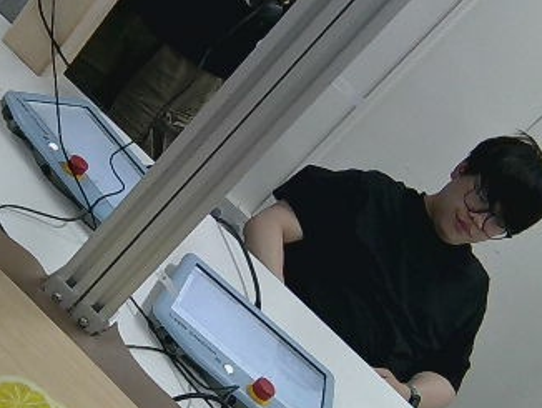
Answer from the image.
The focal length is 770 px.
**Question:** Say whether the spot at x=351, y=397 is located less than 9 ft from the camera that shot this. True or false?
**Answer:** true

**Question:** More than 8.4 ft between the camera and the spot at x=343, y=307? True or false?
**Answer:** false

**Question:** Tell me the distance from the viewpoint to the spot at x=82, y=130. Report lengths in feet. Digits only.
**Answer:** 3.9

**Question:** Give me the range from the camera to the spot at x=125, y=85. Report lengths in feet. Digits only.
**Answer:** 5.5

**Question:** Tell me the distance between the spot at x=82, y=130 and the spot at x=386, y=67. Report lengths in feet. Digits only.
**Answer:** 4.9

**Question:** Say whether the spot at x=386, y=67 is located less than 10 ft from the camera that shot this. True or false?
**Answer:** true

